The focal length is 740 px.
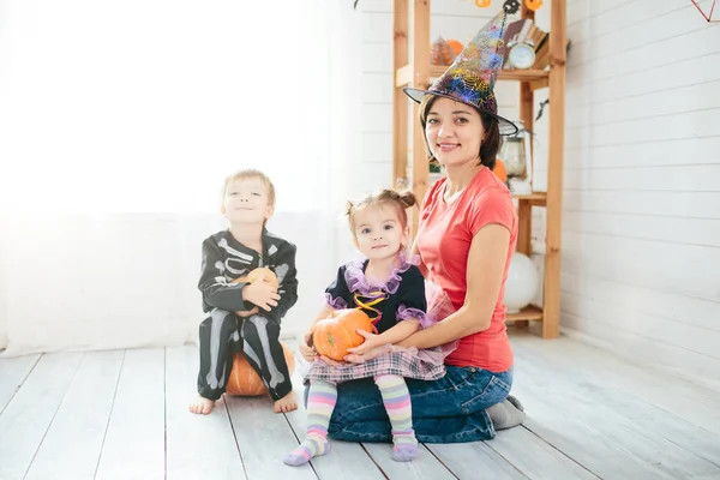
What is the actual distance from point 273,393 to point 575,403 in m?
1.02

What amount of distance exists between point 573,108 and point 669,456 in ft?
6.42

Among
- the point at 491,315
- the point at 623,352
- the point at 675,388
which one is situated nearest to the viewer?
the point at 491,315

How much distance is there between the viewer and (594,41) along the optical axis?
11.1 ft

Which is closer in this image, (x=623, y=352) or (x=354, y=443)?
(x=354, y=443)

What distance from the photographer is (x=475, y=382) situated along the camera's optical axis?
2164 mm

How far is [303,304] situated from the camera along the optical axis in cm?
357

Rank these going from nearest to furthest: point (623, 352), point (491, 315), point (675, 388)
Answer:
point (491, 315) < point (675, 388) < point (623, 352)

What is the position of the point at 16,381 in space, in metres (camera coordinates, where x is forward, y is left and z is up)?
(2.79, 1.30, -0.53)

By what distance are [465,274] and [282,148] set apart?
1.50 metres

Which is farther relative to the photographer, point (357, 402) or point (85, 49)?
point (85, 49)

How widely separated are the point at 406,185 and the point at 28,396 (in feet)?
5.90

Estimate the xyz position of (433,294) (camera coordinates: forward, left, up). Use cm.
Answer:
(225, -22, -17)

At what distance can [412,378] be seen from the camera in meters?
2.15

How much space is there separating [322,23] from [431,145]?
141 cm

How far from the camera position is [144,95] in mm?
3287

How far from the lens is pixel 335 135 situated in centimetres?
348

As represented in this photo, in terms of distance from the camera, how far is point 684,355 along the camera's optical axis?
2867 mm

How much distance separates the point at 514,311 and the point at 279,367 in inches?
59.3

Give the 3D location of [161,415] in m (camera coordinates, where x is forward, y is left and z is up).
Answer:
(2.40, 0.65, -0.57)

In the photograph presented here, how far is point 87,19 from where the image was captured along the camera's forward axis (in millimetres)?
3201

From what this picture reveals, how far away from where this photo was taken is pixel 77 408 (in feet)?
8.09

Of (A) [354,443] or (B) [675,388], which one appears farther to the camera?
(B) [675,388]
